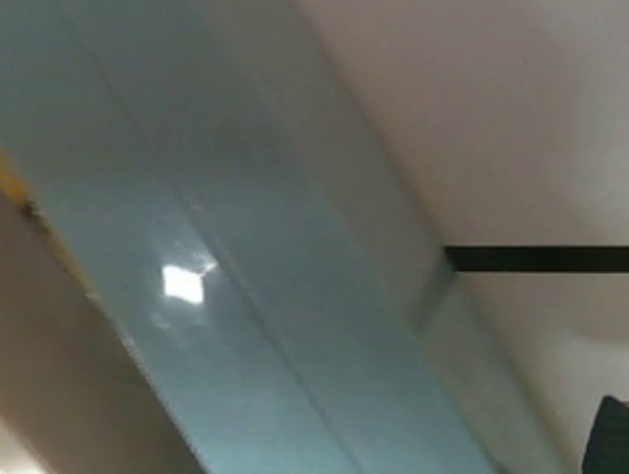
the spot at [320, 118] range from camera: 9 centimetres
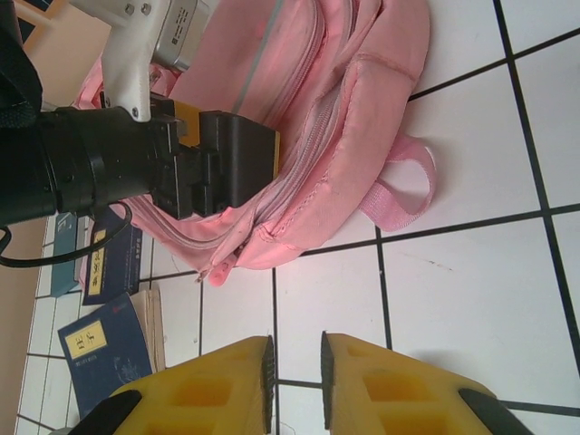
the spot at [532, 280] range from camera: 19 centimetres
